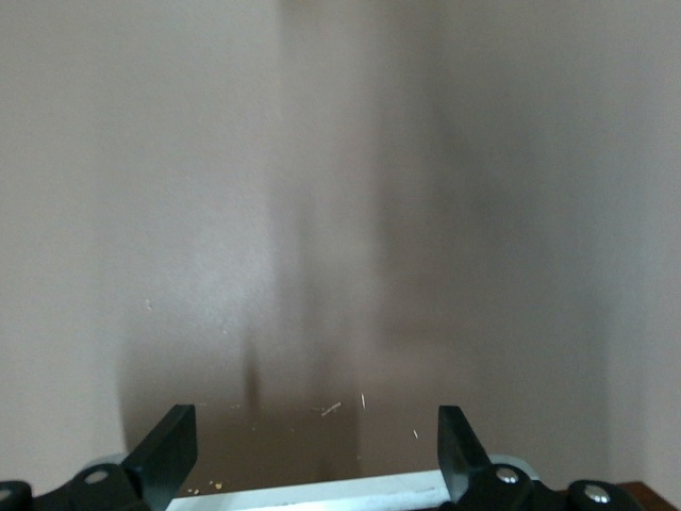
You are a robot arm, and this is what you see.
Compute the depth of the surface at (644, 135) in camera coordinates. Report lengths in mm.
295 millimetres

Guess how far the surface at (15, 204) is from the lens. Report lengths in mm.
277 millimetres

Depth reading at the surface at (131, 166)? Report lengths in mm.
279 millimetres

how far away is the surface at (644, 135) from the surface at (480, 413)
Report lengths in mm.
234 millimetres

